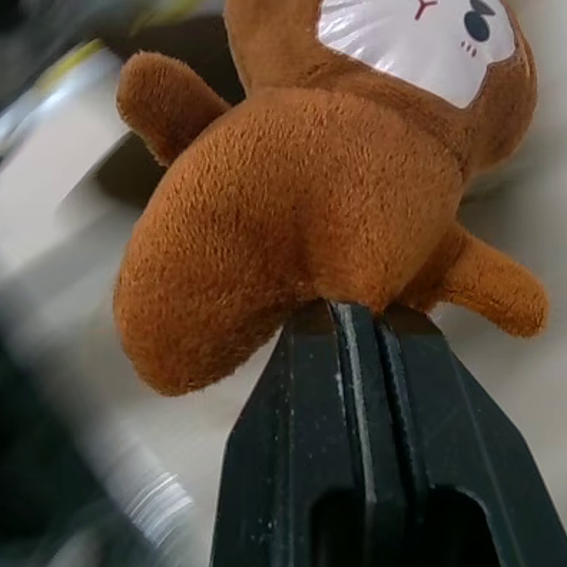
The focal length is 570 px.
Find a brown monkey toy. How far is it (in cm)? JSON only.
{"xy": [384, 60], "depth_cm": 11.8}
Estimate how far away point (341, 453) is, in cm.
6.0
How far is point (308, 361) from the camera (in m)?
0.07
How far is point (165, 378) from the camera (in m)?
0.10
